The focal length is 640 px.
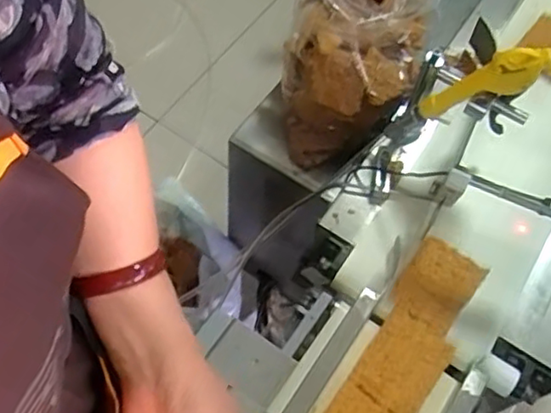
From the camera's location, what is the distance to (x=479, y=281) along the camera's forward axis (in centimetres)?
64.9

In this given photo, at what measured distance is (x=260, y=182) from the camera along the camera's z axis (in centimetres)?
90.7

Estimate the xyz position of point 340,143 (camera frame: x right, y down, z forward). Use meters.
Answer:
(0.082, -0.080, 0.805)

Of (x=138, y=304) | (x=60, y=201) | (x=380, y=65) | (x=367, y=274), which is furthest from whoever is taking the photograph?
(x=380, y=65)

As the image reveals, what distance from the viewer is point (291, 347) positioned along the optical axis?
24.42 inches

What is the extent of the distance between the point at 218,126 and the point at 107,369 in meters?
1.080

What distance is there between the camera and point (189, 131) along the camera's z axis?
4.997 ft

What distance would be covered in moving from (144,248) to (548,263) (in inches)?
17.56

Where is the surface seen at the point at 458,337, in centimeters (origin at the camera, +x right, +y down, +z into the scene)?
(17.8, 12.7, 62.8)

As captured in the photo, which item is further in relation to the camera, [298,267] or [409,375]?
[298,267]

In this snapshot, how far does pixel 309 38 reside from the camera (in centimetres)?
74.4

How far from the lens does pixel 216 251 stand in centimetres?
105.2

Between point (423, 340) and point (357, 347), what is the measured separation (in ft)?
0.213

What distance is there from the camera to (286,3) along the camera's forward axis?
150.8cm

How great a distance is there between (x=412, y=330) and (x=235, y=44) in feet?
3.435

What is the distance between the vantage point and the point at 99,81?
1.297 ft

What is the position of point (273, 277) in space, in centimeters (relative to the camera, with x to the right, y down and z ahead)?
(-0.4, 12.2, 110.3)

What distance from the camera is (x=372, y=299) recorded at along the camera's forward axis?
626mm

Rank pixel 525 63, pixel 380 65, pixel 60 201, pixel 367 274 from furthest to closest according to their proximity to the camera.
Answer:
pixel 380 65
pixel 367 274
pixel 525 63
pixel 60 201

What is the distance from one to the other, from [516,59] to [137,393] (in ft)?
1.431

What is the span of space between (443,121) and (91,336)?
47.5 cm

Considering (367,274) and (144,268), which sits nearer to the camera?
(144,268)

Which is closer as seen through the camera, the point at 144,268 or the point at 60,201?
the point at 60,201
